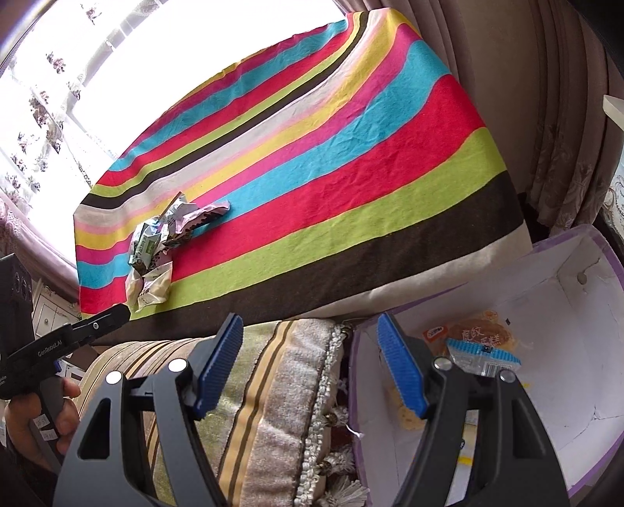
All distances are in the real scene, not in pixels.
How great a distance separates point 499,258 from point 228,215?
31.4 centimetres

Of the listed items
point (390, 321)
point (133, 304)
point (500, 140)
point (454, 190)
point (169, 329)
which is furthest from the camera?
point (500, 140)

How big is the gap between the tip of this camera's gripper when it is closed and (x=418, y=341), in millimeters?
60

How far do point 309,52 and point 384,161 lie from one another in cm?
42.1

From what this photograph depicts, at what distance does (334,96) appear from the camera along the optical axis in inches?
12.21

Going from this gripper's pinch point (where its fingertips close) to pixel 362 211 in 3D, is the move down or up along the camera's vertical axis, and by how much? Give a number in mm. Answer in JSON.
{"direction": "up", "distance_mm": 79}

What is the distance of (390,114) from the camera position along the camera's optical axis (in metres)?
0.23

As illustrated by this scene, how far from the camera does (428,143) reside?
0.641 feet

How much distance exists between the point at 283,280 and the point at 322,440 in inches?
5.51

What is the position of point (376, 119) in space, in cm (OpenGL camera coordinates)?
(7.6, 16.2, -24.2)

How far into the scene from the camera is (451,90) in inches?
6.21

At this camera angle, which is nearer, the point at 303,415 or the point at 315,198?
the point at 303,415

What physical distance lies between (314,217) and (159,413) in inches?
8.54

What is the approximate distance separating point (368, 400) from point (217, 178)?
1.332 feet

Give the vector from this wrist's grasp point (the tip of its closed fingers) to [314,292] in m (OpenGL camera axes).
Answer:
(0.001, 0.007, -0.068)

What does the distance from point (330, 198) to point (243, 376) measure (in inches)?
7.34

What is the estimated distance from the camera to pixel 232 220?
30.2cm

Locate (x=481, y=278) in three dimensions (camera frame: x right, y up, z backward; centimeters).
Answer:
(13.0, -1.6, -15.0)

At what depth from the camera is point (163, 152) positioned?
1.693 ft

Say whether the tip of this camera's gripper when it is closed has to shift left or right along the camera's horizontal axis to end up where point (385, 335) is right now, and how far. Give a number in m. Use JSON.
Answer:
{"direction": "right", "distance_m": 0.034}

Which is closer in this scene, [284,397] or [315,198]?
[284,397]

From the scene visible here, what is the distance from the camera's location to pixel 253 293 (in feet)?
0.73

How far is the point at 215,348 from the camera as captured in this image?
3.38 inches

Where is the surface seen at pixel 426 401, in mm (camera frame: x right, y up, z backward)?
(37, -46, -60)

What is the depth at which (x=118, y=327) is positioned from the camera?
152mm

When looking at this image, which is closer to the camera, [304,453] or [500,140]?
[304,453]

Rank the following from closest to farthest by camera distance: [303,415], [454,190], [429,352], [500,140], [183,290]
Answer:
[429,352], [303,415], [454,190], [183,290], [500,140]
